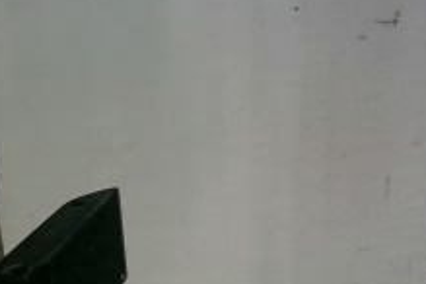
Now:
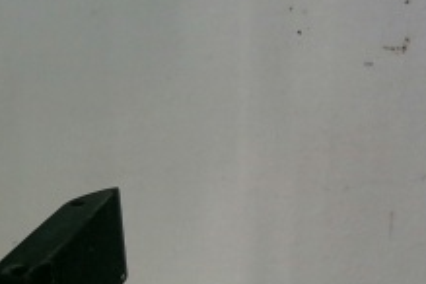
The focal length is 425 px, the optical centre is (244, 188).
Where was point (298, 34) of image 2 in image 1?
[295, 10]
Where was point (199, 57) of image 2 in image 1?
[202, 34]
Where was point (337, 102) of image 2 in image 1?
[333, 74]
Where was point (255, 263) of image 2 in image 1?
[260, 229]
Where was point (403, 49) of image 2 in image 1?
[394, 22]
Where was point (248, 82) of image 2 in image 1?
[249, 57]
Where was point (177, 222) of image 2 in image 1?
[185, 192]
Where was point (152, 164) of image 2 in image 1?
[160, 137]
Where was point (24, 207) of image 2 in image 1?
[38, 181]
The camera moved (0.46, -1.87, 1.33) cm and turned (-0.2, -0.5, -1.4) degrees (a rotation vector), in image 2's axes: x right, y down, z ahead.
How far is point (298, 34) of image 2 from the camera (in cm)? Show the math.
Same point in image 1: (295, 10)
Lens distortion: small
Without the rotation = (295, 10) rotated by (0.2, 0.5, 1.4) degrees = (303, 9)
Parallax in y = 9 - 34 = -25 px
Pixels from centre = 9 - 188 = -179 px
Depth = (focal length * move down - pixels from centre * move ahead) / parallax = (425 * (-1.87) - (-179) * 1.33) / (-25) = (-794.75 - (-238.07)) / (-25) = -556.68 / (-25) = 22.3 cm
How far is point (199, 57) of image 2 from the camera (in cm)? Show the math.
Same point in image 1: (202, 34)
Lens distortion: small
Without the rotation = (202, 34) rotated by (0.2, 0.5, 1.4) degrees = (209, 32)
Parallax in y = 32 - 57 = -25 px
Pixels from centre = 32 - 188 = -156 px
Depth = (focal length * move down - pixels from centre * move ahead) / parallax = (425 * (-1.87) - (-156) * 1.33) / (-25) = (-794.75 - (-207.48)) / (-25) = -587.27 / (-25) = 23.5 cm
